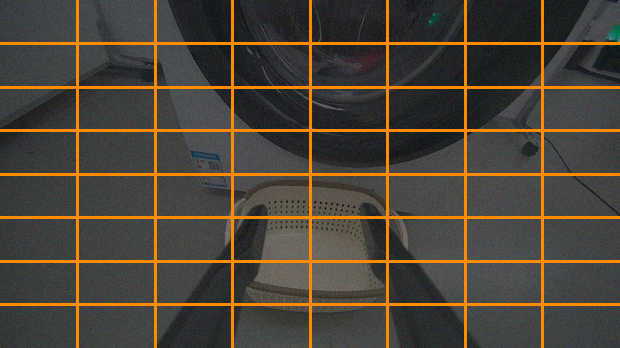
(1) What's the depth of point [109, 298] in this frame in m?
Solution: 0.38 m
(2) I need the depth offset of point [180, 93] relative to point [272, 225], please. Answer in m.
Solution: -0.11 m
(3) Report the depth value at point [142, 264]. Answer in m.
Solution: 0.42 m
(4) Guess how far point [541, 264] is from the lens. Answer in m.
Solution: 0.56 m
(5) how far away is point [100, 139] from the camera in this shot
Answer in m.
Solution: 0.60 m
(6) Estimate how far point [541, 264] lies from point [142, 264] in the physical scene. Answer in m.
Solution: 0.89 m
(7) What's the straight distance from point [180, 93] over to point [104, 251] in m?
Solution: 0.33 m
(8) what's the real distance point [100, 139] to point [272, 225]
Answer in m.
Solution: 0.53 m
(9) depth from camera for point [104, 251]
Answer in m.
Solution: 0.42 m
